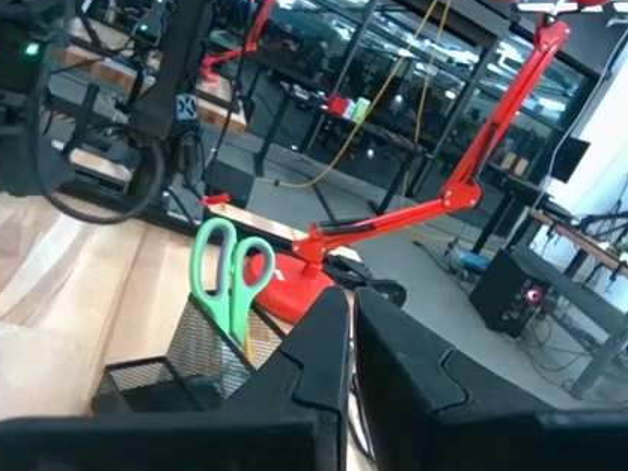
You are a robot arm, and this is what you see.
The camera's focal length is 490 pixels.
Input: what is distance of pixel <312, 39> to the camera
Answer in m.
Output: About 4.09 meters from the camera.
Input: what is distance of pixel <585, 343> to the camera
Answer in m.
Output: About 3.32 meters from the camera.
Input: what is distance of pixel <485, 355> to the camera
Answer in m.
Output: About 3.02 meters from the camera.
